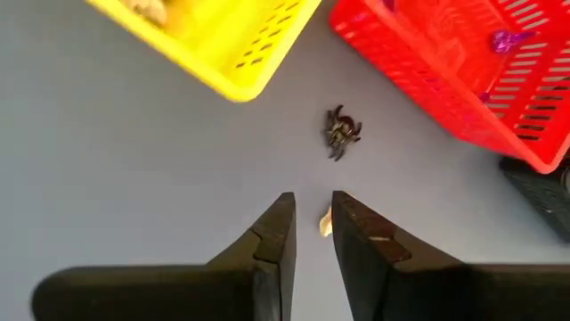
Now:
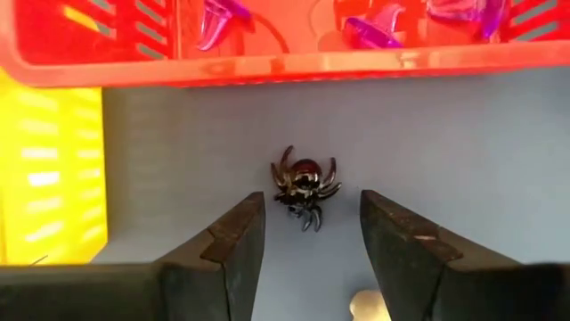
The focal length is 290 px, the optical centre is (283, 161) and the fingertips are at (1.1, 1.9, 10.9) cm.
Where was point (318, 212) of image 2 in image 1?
[341, 151]
